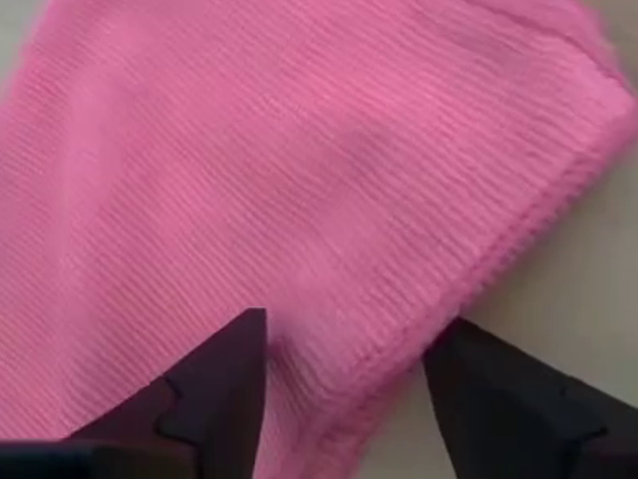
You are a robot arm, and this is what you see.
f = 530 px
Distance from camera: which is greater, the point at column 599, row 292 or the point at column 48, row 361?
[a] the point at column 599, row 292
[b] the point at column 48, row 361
[b]
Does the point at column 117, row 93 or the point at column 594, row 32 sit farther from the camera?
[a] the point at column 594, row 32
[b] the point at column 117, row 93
[b]
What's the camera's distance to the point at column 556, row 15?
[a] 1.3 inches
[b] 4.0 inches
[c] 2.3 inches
[b]
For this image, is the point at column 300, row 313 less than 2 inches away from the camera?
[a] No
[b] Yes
[a]
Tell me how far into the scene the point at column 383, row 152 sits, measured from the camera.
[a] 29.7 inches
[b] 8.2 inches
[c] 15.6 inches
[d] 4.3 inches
[d]
